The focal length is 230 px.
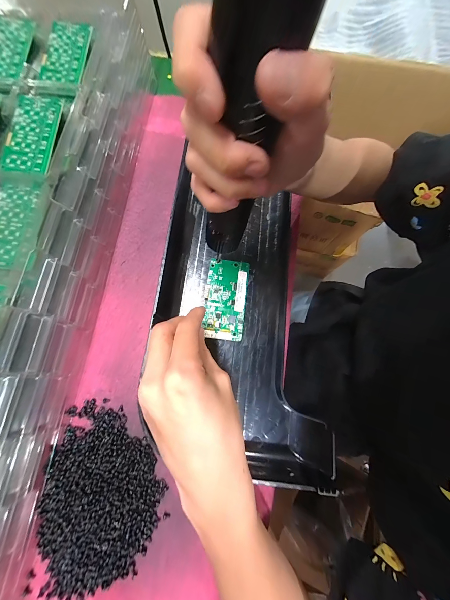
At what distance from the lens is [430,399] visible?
0.292m

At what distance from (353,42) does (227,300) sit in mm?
608

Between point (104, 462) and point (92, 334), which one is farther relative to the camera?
point (92, 334)

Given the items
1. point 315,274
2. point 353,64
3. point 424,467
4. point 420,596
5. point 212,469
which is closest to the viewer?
point 212,469

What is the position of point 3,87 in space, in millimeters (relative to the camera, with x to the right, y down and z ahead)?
(-250, -240, 259)

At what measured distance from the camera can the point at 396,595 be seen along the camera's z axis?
19.1cm

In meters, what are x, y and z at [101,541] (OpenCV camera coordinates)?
(-0.110, 0.214, 0.204)

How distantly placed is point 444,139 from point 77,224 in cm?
40.0

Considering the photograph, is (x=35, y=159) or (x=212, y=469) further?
(x=35, y=159)

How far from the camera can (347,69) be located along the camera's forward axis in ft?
1.190

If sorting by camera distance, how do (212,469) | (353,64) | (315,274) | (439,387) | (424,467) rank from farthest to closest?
(315,274) → (353,64) → (439,387) → (424,467) → (212,469)

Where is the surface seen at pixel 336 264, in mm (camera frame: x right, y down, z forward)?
(471, -152, 971)

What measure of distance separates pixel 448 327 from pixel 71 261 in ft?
1.489

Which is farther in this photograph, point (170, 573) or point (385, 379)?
point (385, 379)

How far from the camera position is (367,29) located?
0.458m

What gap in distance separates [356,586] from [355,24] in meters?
0.865

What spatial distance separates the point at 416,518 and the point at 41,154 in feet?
1.742

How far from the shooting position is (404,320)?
32.5cm

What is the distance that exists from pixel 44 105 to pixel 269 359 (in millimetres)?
362

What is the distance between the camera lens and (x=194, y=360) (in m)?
0.154

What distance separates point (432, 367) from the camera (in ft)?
0.988

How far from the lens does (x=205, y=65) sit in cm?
9.4

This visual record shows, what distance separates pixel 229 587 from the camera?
0.157 m
